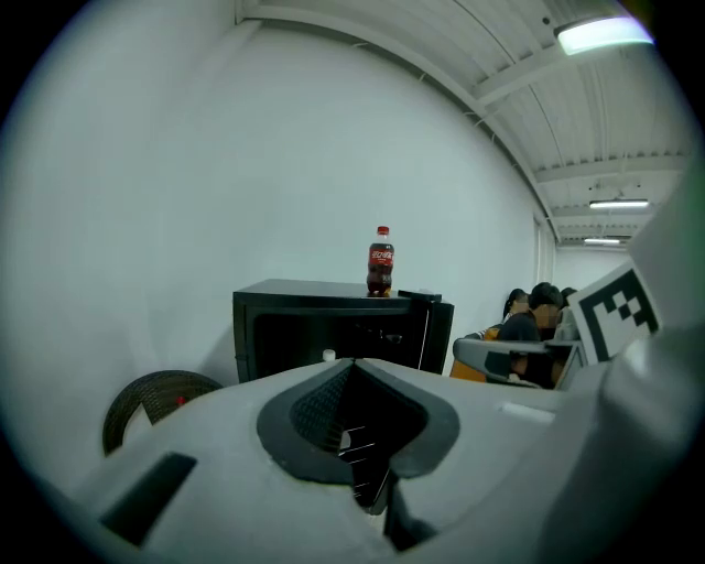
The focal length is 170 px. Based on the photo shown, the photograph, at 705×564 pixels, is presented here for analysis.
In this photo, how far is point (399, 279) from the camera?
84.7 cm

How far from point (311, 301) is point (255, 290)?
10.5 cm

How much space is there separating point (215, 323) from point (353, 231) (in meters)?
0.690

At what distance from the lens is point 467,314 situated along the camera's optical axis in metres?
1.147

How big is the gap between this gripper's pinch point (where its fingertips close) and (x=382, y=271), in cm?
28.6

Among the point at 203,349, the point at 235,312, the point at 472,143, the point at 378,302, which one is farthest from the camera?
the point at 472,143

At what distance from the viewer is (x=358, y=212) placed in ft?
2.379

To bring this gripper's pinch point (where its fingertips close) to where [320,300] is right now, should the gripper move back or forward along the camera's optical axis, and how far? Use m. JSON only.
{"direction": "forward", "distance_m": 0.170}

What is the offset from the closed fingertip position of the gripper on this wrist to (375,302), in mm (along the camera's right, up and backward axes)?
(35, 9, -203)

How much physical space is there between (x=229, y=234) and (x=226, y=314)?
0.310 meters

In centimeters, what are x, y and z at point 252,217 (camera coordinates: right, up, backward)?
(-38.3, 23.7, -56.3)

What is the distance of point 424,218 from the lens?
0.884 meters

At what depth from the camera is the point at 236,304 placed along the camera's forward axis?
23.6 centimetres

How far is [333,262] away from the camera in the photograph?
2.297 feet

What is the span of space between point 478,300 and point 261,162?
1.703 metres

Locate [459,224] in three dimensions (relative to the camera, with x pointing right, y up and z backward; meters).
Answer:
(0.754, 0.387, -1.020)

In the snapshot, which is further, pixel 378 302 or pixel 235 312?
pixel 378 302

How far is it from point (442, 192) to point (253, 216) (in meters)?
1.078

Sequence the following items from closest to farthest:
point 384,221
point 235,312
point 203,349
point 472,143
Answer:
point 235,312 < point 203,349 < point 384,221 < point 472,143

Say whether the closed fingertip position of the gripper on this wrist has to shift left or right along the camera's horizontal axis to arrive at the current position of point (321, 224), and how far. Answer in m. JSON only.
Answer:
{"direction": "left", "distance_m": 0.139}

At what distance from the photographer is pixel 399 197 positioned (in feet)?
2.642

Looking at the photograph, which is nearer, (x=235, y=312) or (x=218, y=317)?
(x=235, y=312)

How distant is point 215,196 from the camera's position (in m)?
0.492

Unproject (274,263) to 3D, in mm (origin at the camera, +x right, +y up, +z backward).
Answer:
(-302, 60, -611)

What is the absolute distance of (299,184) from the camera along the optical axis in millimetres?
615

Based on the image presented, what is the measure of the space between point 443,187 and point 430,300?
100.0 centimetres

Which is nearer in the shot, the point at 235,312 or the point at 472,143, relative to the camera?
the point at 235,312
